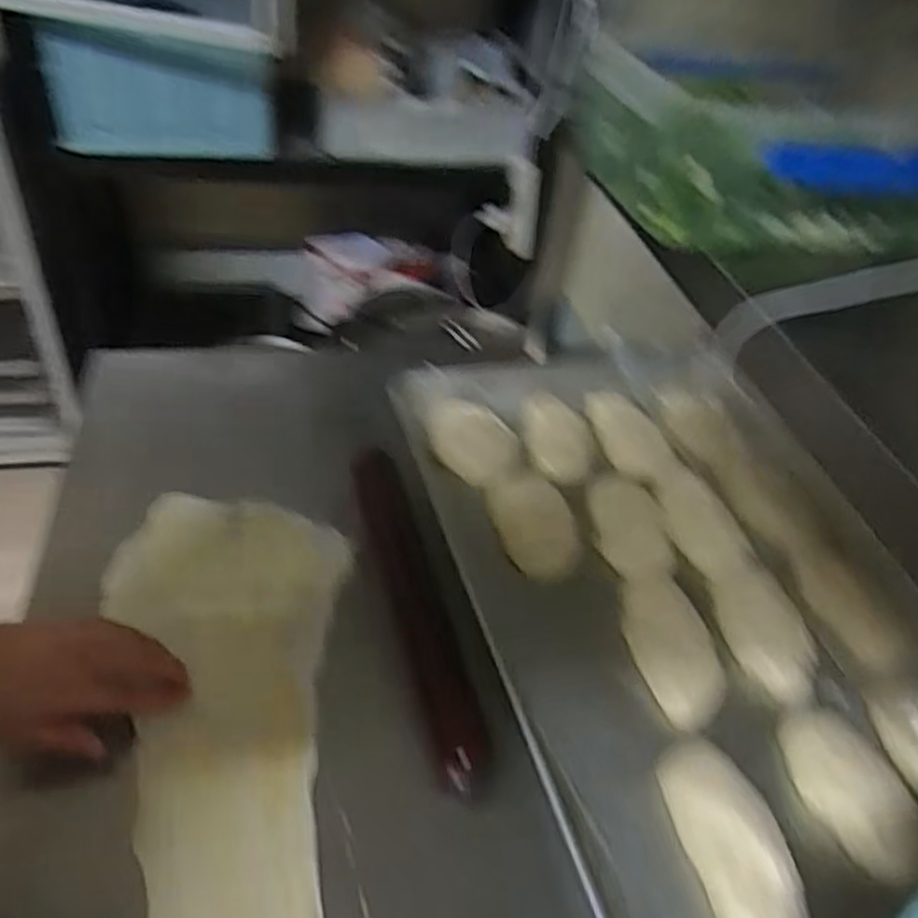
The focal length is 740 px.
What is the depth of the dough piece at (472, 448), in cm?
77.1
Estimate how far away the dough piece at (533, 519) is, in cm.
69.6
